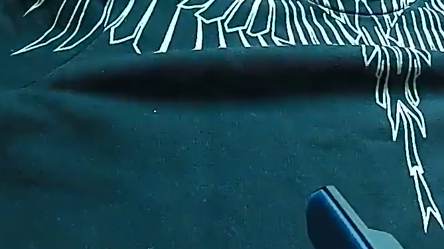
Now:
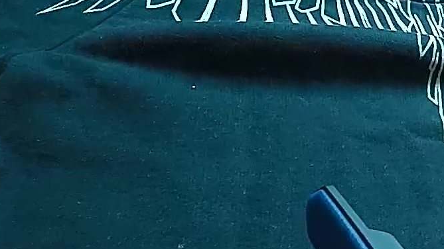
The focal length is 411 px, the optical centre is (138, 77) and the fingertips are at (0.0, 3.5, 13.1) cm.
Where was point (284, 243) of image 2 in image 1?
[243, 243]
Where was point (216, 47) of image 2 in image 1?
[174, 75]
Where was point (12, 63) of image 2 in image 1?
out of view
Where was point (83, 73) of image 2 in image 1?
[56, 107]
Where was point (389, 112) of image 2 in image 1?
[339, 119]
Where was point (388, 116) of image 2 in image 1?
[338, 124]
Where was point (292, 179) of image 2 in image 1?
[247, 187]
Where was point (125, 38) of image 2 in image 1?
[92, 73]
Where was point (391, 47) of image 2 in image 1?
[337, 60]
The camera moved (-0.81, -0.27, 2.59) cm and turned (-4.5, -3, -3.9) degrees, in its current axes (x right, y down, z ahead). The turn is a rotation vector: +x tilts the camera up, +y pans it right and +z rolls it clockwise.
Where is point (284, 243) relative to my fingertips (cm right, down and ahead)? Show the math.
Match in image 1: (243, 243)
Lens distortion: too large to triangulate
Estimated depth ≈ 16.2 cm
Right of the camera ≈ 6.4 cm
Down from the camera ≈ 7.3 cm
Offset = (right, down, depth) - fingertips = (6.4, 7.3, 16.2) - (0.0, 3.5, 13.1) = (6.4, 3.8, 3.1) cm
Between the fingers? no
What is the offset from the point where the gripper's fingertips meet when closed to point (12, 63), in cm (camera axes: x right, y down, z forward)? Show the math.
Match in image 1: out of view, so can't triangulate
Estimated depth ≈ 20.9 cm
Right of the camera ≈ -6.6 cm
Down from the camera ≈ -0.7 cm
Offset = (right, down, depth) - fingertips = (-6.6, -0.7, 20.9) - (0.0, 3.5, 13.1) = (-6.6, -4.2, 7.8) cm
Between the fingers? no
